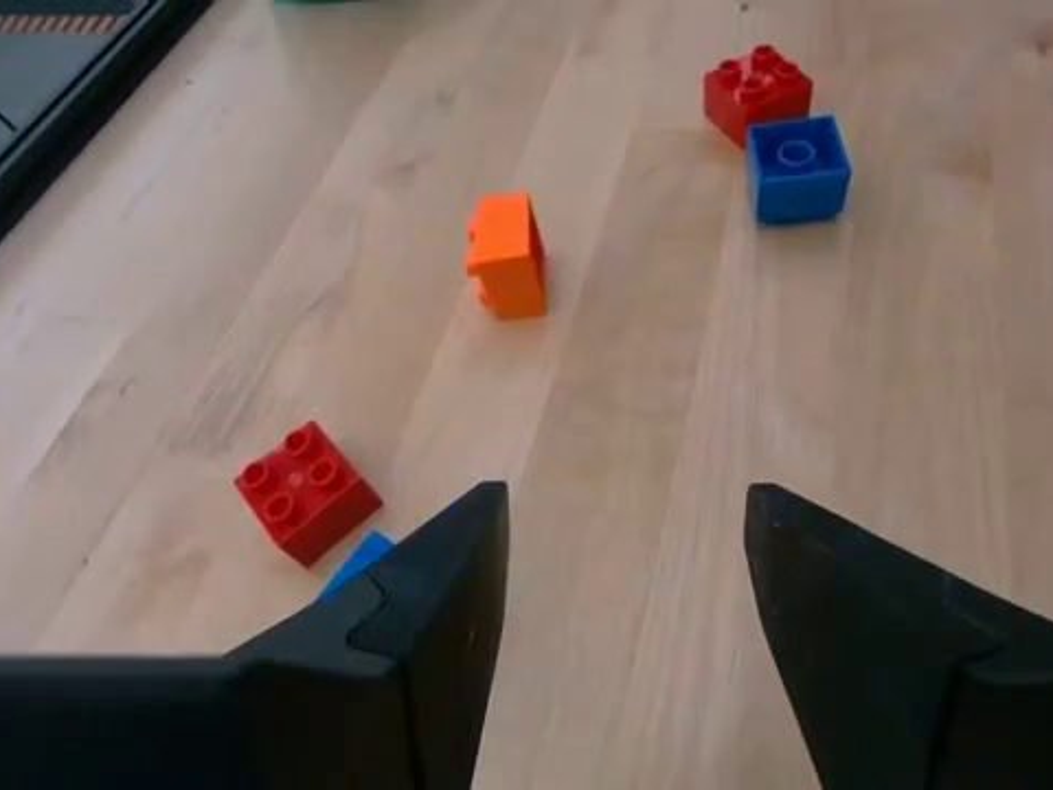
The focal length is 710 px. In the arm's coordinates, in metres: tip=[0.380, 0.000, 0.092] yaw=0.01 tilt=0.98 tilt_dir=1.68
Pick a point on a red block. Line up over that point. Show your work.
Red block: at (310, 488)
Going straight down, the gripper lands at: (651, 688)
Error right in the picture ≈ -0.099 m
Error up in the picture ≈ 0.057 m
Picture right, in the arm's axes = (cos(yaw), sin(yaw)) = (cos(0.01), sin(0.01)) = (1.000, 0.010)
Picture up, in the arm's axes = (-sin(yaw), cos(yaw)) = (-0.010, 1.000)
Move = error right × picture right + error up × picture up = -0.099 × (1.000, 0.010) + 0.057 × (-0.010, 1.000) = (-0.100, 0.056) m
New position = tip + move = (0.380, 0.000) + (-0.100, 0.056) = (0.280, 0.056) m
Length of the move = √((-0.100)² + 0.056²) = 0.115 m
Already lined up (within 0.02 m)? 0.115 ≥ 0.02, so no
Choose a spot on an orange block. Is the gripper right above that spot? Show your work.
Orange block: at (507, 251)
Going straight down, the gripper lands at: (651, 688)
Error right in the picture ≈ -0.039 m
Error up in the picture ≈ 0.134 m
Picture right, in the arm's axes = (cos(yaw), sin(yaw)) = (cos(0.01), sin(0.01)) = (1.000, 0.010)
Picture up, in the arm's axes = (-sin(yaw), cos(yaw)) = (-0.010, 1.000)
Move = error right × picture right + error up × picture up = -0.039 × (1.000, 0.010) + 0.134 × (-0.010, 1.000) = (-0.040, 0.134) m
New position = tip + move = (0.380, 0.000) + (-0.040, 0.134) = (0.340, 0.134) m
Length of the move = √((-0.040)² + 0.134²) = 0.140 m
Lined up (within 0.02 m)? 0.140 ≥ 0.02, so no
